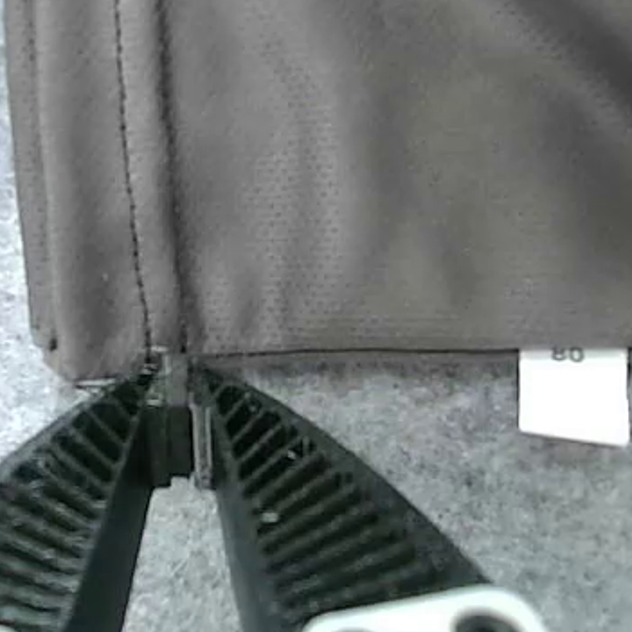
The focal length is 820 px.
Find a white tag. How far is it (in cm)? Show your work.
Position in the image: (575, 391)
Endpoints: (519, 397), (627, 397)
Span in pixels = 627 − 519 = 108 px
Actual span ≈ 1.7 cm
Depth = focal length × actual span / span in pixels = 820 × 1.7 / 108 = 12.9 cm
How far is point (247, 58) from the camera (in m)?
0.121
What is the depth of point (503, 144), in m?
0.126
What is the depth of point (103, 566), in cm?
9.2
